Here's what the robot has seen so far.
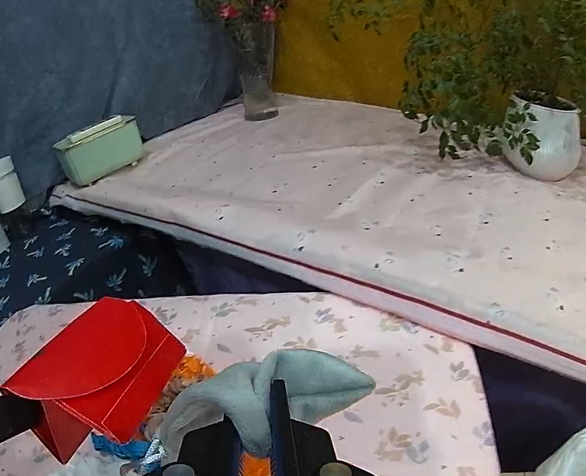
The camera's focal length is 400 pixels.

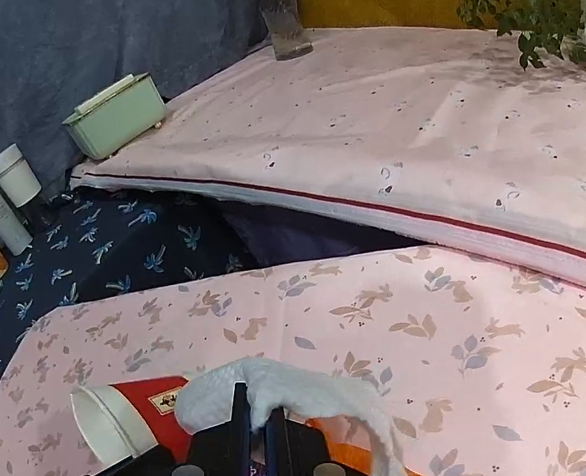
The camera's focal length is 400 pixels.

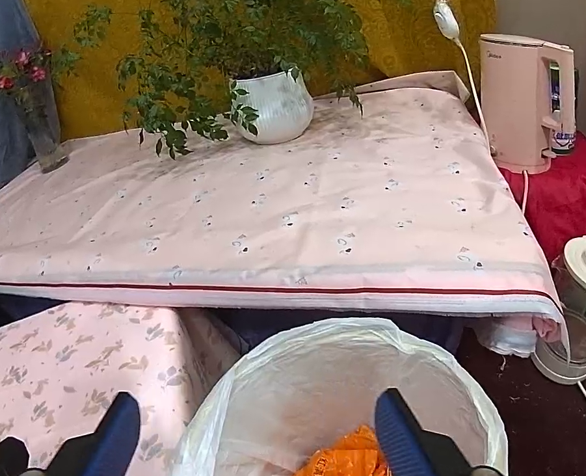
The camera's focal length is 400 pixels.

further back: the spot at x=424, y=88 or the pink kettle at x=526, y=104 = The spot at x=424, y=88
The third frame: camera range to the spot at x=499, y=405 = 54.2cm
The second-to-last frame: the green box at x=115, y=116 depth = 70.7cm
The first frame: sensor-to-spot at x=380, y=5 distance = 49.4cm
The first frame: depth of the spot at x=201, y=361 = 35.5cm
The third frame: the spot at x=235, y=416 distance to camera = 31.1cm
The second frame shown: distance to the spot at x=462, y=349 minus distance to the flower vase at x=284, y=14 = -63.3cm
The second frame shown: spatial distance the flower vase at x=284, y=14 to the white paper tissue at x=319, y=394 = 97.3cm
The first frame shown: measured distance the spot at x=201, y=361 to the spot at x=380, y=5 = 51.3cm
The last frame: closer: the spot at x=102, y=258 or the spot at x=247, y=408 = The spot at x=247, y=408
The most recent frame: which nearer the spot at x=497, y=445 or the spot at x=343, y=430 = The spot at x=497, y=445
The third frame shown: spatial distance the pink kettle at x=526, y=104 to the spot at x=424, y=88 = 30.6cm
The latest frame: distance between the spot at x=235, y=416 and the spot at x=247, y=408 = 2.2cm
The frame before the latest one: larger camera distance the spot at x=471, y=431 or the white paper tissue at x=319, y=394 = The spot at x=471, y=431
